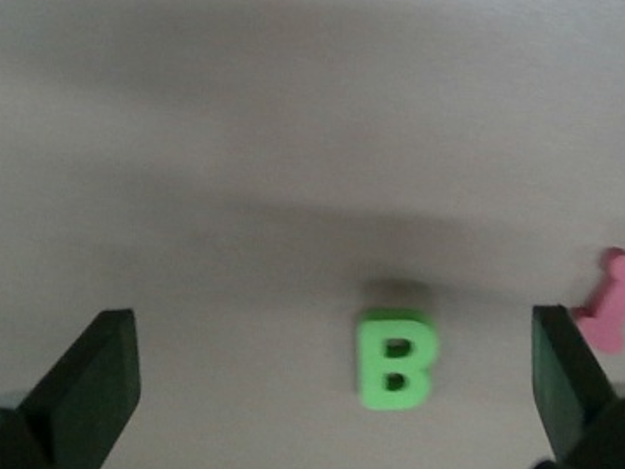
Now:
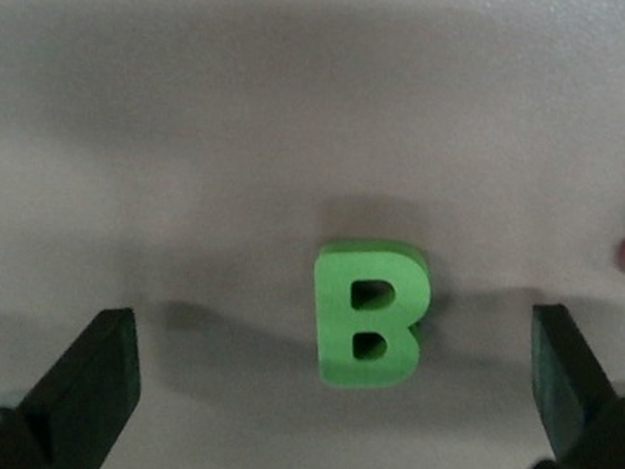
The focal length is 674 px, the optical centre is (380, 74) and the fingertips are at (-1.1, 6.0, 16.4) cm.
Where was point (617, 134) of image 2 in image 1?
[564, 239]
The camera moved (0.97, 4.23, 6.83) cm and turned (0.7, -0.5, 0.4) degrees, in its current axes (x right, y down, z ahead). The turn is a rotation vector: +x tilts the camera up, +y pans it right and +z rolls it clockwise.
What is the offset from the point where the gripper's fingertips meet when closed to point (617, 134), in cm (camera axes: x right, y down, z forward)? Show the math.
Match in image 1: (564, 239)
Lens distortion: small
With the camera's turn undone = (564, 239) rotated by (-0.7, 0.5, -0.4) degrees = (572, 247)
Parallax in y = 247 - 134 = 113 px
Pixels from centre = 247 - 74 = 173 px
Depth = (focal length × move down - pixels from centre × move ahead) / parallax = (674 × 4.23 - 173 × 6.83) / 113 = (2851.02 - 1181.59) / 113 = 1669.43 / 113 = 14.8 cm
Right of the camera = (x - centre x) × depth / focal length = (617 - 380) × 14.8 / 674 = 5.2 cm
Down from the camera = (y - centre y) × depth / focal length = (134 - 74) × 14.8 / 674 = 1.3 cm
Offset = (right, down, depth) - fingertips = (5.2, 1.3, 14.8) - (-1.1, 6.0, 16.4) = (6.3, -4.7, -1.6) cm
Between the fingers? no
